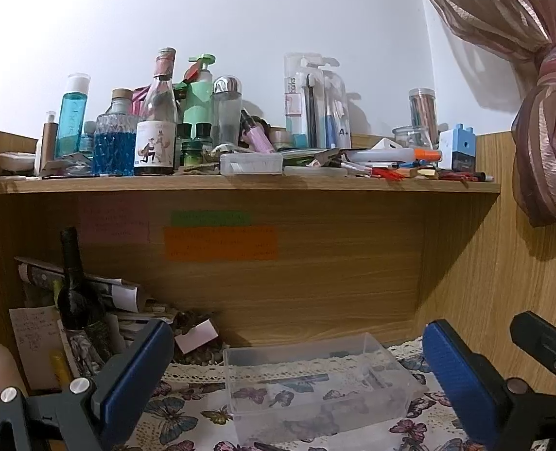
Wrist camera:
Find the shelf. Give the pixel, then the depth in inches. -> (245, 184), 12 inches
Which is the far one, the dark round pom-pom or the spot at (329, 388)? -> I can't answer that: there isn't a dark round pom-pom in the photo.
Estimate how far from the lens the dark wine bottle is. [inches] Round it. -> Relative to the camera, the dark wine bottle sits at a depth of 13 inches.
Give the depth of the spot at (118, 201) relative to the camera. [inches] Round it. -> The spot at (118, 201) appears at a camera distance of 19 inches.
i need the depth for the spot at (303, 416)
[inches] Round it. -> Measured from the camera, the spot at (303, 416) is 12 inches away.
